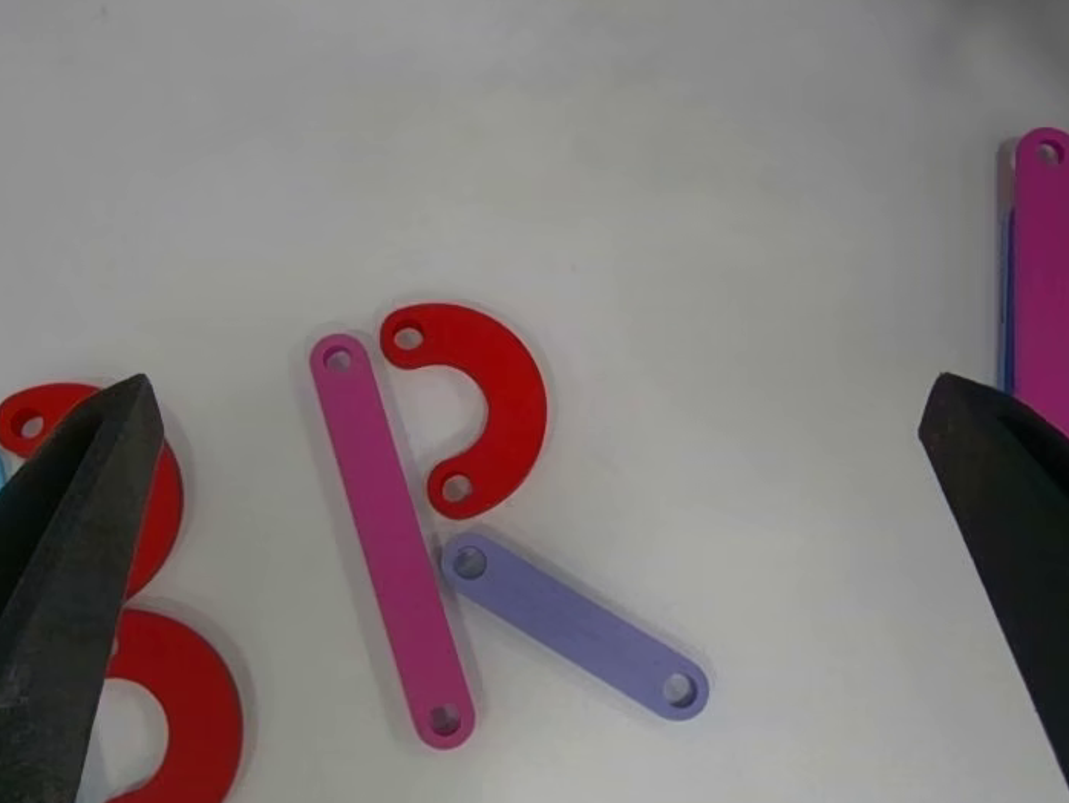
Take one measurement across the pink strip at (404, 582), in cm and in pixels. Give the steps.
True size: about 13.1 cm
Edge pixels: (333, 336), (452, 747)
Size in the image = sqrt((452 - 333)^2 + (747 - 336)^2) = 428 px
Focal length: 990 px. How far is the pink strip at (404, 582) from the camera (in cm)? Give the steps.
Distance from the camera = focal length * true size / size in the image = 990 * 13.1 / 428 = 30.3 cm
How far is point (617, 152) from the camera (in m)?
0.33
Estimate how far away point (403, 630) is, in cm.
28.9
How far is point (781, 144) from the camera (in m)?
0.34
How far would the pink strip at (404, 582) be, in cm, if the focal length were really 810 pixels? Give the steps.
Distance from the camera = focal length * true size / size in the image = 810 * 13.1 / 428 = 24.8 cm
